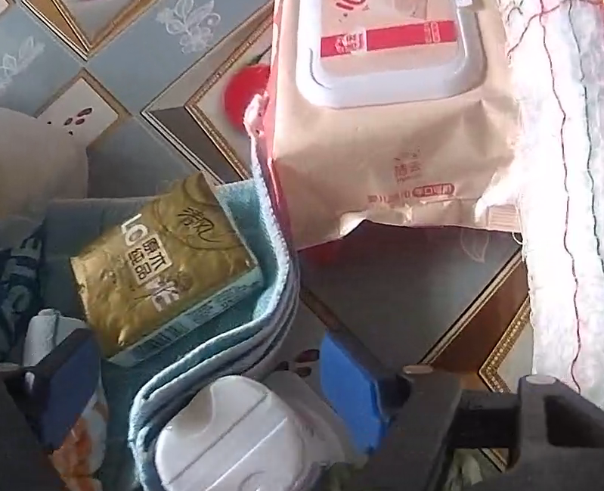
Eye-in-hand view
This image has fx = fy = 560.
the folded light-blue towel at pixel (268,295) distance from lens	216 mm
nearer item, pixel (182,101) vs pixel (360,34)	pixel (360,34)
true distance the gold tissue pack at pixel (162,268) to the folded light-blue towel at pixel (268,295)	46 mm
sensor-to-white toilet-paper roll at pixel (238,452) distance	168 mm
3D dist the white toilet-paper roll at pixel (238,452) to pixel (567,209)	135 mm
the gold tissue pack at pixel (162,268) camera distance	226 mm
